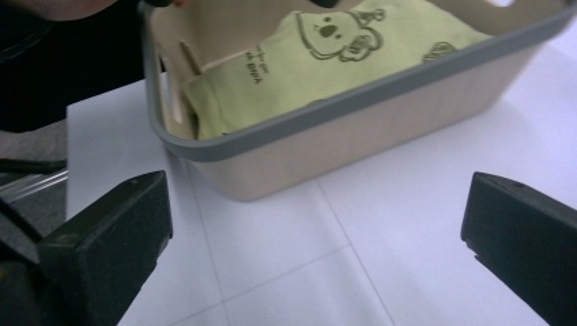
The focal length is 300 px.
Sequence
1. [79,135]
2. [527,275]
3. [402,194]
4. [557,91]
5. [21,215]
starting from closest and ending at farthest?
1. [527,275]
2. [402,194]
3. [557,91]
4. [79,135]
5. [21,215]

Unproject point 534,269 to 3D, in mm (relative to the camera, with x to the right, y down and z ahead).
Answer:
(57, 25, 68)

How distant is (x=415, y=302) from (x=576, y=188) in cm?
13.7

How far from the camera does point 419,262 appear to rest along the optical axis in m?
0.187

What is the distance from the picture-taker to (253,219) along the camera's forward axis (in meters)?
0.219

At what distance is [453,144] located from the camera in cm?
22.7

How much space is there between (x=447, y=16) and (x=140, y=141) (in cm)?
29.2

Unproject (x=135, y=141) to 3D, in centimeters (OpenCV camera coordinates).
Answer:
(-14.2, -1.9, 27.5)

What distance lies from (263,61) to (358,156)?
0.113 meters

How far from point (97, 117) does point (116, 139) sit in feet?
0.143

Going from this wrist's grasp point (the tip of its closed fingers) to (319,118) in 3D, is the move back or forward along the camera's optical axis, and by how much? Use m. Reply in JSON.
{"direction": "forward", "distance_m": 0.044}

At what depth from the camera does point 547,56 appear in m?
0.260

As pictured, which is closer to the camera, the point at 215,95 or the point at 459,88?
the point at 459,88

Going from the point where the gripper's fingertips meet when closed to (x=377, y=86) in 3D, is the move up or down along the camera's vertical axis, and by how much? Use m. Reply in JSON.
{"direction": "up", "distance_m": 0.046}

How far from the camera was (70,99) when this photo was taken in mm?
1013

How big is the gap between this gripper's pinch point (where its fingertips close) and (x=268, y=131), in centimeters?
4.8

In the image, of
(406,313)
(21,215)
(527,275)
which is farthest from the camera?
(21,215)

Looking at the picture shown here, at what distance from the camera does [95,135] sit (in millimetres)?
287

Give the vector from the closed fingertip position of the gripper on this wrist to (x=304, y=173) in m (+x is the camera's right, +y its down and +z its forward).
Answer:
(0.003, 0.001, 0.098)

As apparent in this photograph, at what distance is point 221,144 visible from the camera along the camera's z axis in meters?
0.148

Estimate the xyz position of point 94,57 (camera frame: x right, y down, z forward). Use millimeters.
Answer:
(-596, -324, 904)

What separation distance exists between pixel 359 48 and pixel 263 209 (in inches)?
5.99

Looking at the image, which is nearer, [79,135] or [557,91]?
[557,91]

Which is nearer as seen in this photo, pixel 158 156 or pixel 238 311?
pixel 238 311

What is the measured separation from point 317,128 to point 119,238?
122 mm

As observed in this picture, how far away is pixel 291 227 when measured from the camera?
21.1cm

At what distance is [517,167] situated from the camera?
211 millimetres
